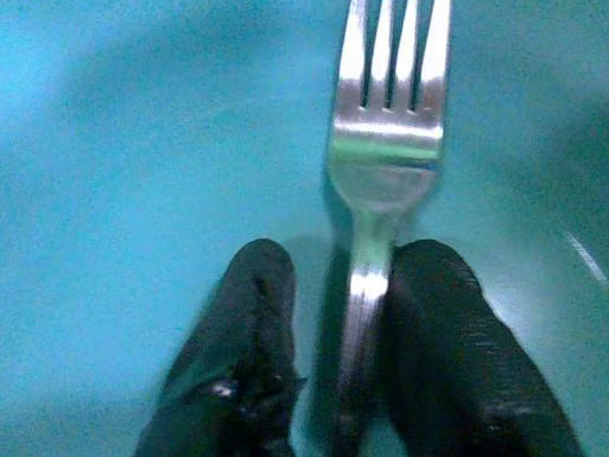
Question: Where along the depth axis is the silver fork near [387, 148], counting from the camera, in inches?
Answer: About 4 in

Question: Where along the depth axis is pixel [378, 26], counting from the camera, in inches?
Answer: About 4 in

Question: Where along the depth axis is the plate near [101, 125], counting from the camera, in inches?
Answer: About 4 in

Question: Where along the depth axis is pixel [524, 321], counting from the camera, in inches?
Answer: About 4 in

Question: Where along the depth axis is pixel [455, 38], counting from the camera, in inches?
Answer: About 4 in

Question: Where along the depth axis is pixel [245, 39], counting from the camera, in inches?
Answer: About 4 in

